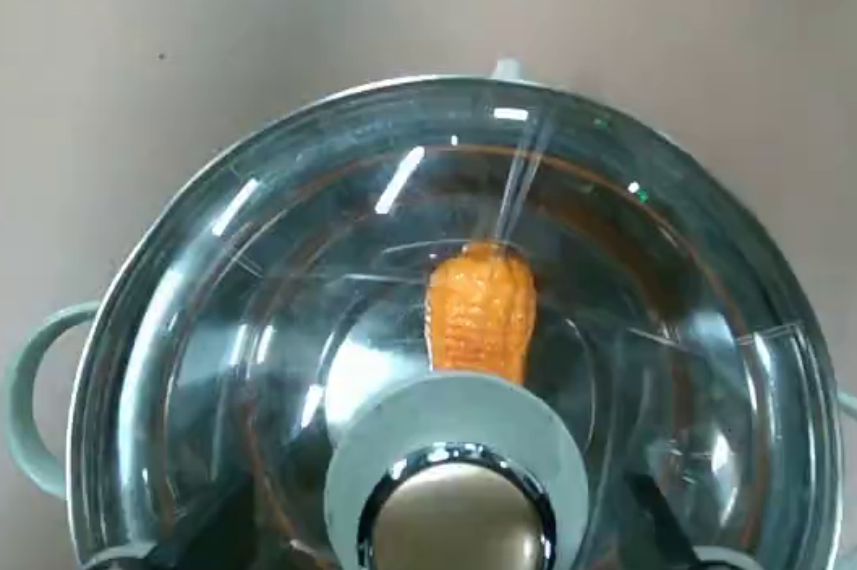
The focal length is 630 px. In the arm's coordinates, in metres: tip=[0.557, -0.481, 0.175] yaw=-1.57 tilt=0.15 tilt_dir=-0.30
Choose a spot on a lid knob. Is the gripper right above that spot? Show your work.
Lid knob: at (457, 520)
Going straight down, the gripper lands at: (441, 486)
Gap right in the picture ~ 0.004 m
Gap up in the picture ~ 0.005 m (measured parallel to the ground, though from here the point appears below the landing spot)
Picture right, in the arm's axes = (cos(yaw), sin(yaw)) = (cos(-1.57), sin(-1.57)) = (0.001, -1.000)
Picture up, in the arm's axes = (-sin(yaw), cos(yaw)) = (1.000, 0.001)
Move = gap right * picture right + gap up * picture up = 0.004 * (0.001, -1.000) + 0.005 * (1.000, 0.001) = (0.005, -0.004) m
Target = tip + move = (0.557, -0.481) + (0.005, -0.004) = (0.562, -0.485) m
Length of the move = sqrt(0.005**2 + (-0.004)**2) = 0.006 m
Lined up (within 0.02 m)? 0.006 < 0.02, so yes
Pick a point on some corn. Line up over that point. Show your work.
Corn: at (478, 310)
Going straight down, the gripper lands at: (441, 486)
Gap right in the picture ~ 0.011 m
Gap up in the picture ~ 0.042 m
Picture right, in the arm's axes = (cos(yaw), sin(yaw)) = (cos(-1.57), sin(-1.57)) = (0.001, -1.000)
Picture up, in the arm's axes = (-sin(yaw), cos(yaw)) = (1.000, 0.001)
Move = gap right * picture right + gap up * picture up = 0.011 * (0.001, -1.000) + 0.042 * (1.000, 0.001) = (0.042, -0.011) m
Target = tip + move = (0.557, -0.481) + (0.042, -0.011) = (0.599, -0.492) m
Length of the move = sqrt(0.042**2 + (-0.011)**2) = 0.043 m
Lined up already (within 0.02 m)? 0.043 >= 0.02, so no
